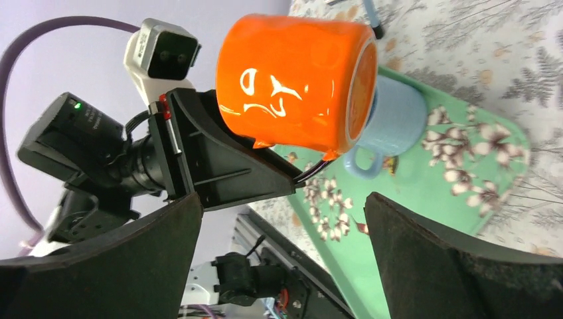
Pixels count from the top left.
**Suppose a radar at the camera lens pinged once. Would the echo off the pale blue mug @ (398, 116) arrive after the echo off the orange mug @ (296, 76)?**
Yes

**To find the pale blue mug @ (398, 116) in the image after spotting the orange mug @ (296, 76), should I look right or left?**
Right

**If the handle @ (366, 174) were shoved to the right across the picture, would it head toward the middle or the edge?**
The edge

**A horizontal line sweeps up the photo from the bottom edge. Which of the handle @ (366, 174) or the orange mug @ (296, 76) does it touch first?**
The handle

